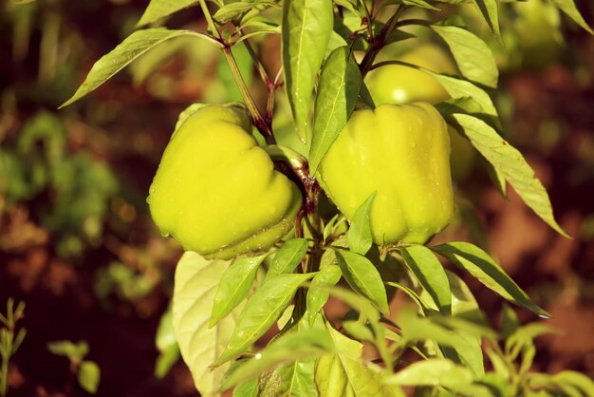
The depth of the yellow-green bell pepper at (220, 187) is 24.7 in.
The real-world width of the yellow-green bell pepper at (220, 187) is close to 3.2 in.
Going straight from the yellow-green bell pepper at (220, 187) to the sunlit leaf at (124, 57) covers 3.4 in.
